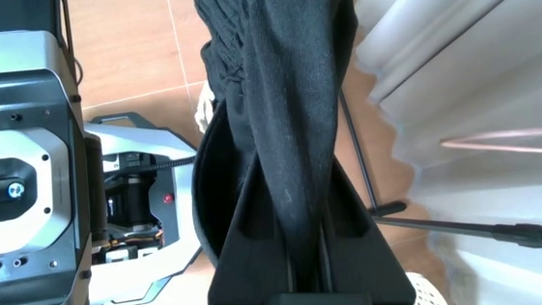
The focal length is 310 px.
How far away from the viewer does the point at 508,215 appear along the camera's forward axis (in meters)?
0.927

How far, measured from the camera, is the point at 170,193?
103.1cm

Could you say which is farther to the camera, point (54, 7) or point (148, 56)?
point (148, 56)

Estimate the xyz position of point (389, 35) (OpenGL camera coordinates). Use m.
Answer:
(0.457, 0.450, -1.187)

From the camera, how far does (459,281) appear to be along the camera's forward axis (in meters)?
1.165

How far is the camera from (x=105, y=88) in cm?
129.5

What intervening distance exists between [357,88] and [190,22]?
0.797 metres

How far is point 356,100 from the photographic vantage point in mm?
1349

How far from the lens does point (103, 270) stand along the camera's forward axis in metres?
0.967

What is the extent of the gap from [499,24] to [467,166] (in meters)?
0.455

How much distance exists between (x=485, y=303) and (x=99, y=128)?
1.437 meters

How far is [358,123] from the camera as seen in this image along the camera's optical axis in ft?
4.376

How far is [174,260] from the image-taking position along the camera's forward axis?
38.86 inches

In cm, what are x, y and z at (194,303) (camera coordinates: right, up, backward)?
(-29.9, -59.5, -119.8)

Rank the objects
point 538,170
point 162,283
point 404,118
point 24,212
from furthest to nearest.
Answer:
point 404,118
point 162,283
point 538,170
point 24,212

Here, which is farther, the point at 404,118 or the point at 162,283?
the point at 404,118

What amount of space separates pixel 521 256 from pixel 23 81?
1.158 meters

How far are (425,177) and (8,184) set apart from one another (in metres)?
1.276

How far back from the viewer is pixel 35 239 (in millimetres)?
351

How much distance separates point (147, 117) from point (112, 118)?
0.222 m

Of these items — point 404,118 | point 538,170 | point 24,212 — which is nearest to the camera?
point 24,212

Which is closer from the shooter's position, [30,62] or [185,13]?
[30,62]

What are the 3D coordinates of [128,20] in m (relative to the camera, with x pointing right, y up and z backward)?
(-0.628, 0.583, -1.353)
